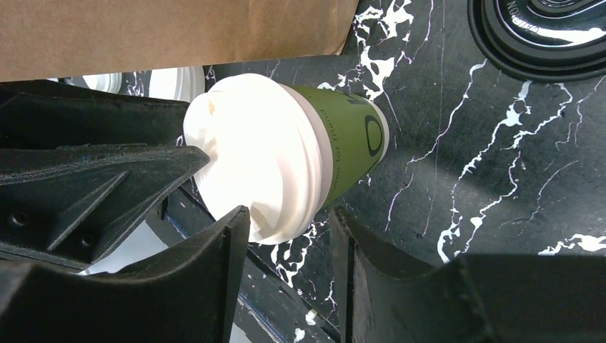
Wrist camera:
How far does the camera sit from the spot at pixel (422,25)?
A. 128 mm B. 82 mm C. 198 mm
C
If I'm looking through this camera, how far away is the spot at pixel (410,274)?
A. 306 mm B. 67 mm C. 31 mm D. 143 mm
B
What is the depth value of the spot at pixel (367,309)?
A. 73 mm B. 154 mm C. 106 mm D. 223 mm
A
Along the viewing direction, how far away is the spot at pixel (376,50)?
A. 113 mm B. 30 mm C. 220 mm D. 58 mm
C
